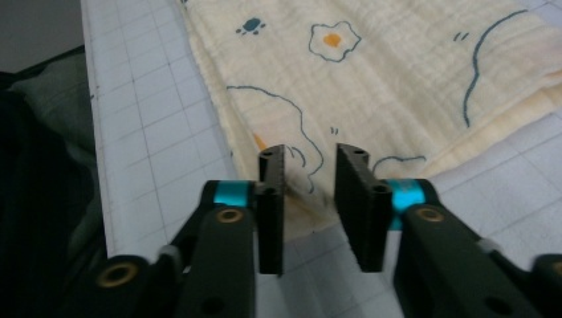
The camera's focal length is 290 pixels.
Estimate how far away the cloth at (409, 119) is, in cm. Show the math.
Actual size: about 13.7 cm
Opposite edges: (220, 119), (536, 119)
Size in the image = 536 - 220 = 316 px
Depth = focal length * actual size / size in the image = 290 * 13.7 / 316 = 12.6 cm
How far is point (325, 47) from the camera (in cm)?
15.6
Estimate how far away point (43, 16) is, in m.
1.441
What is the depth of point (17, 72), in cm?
125.5
